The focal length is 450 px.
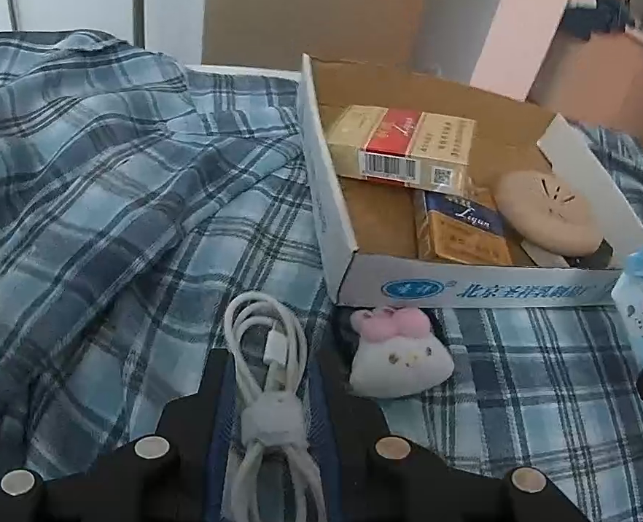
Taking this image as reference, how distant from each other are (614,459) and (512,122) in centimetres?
28.2

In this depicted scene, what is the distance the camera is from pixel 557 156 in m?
0.35

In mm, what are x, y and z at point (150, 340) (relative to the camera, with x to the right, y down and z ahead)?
(-70, 34, 174)

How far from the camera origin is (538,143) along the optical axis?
14.72 inches

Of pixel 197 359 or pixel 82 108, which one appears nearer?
pixel 197 359

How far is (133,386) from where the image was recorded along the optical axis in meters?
0.15

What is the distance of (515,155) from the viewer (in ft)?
1.17

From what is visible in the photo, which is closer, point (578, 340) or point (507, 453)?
point (507, 453)

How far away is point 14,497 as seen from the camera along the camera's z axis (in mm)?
51

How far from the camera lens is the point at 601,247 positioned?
0.876 feet

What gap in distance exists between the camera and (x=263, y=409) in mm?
156

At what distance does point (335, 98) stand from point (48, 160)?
207 millimetres

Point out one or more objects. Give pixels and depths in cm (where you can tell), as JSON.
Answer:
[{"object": "plaid cloth", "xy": [54, 221], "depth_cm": 18.4}, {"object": "white cable", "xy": [276, 429]}]

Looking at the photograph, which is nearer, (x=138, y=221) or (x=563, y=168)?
(x=138, y=221)

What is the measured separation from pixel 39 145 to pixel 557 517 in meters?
0.28

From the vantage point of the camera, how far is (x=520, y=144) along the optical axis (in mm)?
371

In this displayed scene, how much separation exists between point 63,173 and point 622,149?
0.55 metres

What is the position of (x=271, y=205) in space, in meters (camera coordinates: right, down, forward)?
(-0.028, -0.032, 0.254)
